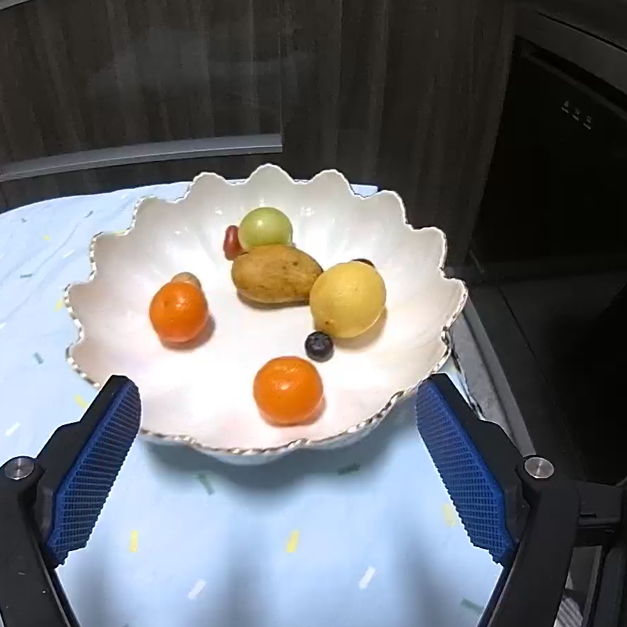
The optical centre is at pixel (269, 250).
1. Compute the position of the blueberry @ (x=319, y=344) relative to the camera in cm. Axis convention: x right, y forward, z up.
(3.1, 31.1, -5.9)
